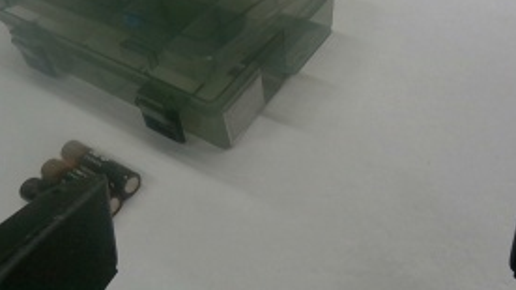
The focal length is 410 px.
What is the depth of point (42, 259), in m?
0.066
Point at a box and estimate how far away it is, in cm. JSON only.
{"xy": [111, 32], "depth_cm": 20.1}
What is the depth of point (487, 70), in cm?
25.1
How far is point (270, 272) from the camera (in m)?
0.189
